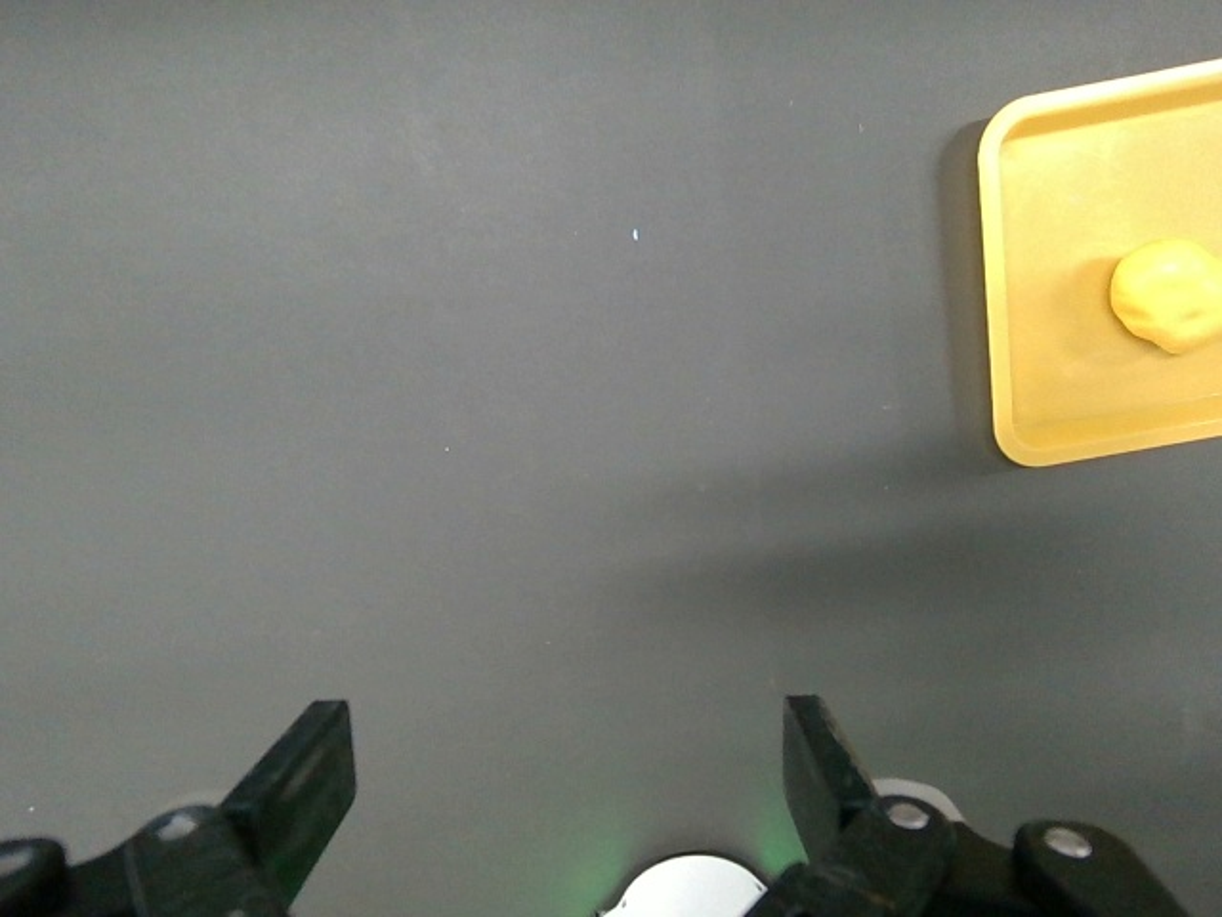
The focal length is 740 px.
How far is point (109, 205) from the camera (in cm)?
53.8
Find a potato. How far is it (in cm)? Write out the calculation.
Pixel: (1169, 297)
Opposite edges: (1165, 239), (1165, 350)
Span in pixels = 350 - 239 = 111 px
Physical span ≈ 7.7 cm
Depth = focal length * physical span / span in pixels = 740 * 7.7 / 111 = 51.3 cm
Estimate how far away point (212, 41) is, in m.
0.513
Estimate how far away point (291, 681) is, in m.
0.628
